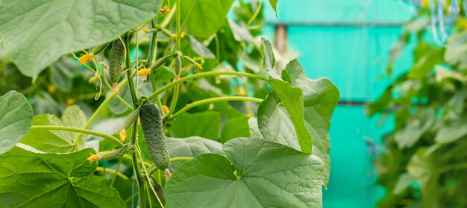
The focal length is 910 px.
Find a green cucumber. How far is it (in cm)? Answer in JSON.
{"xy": [154, 135], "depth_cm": 111.9}
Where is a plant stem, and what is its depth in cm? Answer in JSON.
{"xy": [204, 75], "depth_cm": 117.5}
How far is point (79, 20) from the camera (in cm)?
97.9
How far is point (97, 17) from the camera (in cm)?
98.3
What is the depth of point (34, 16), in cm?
99.4
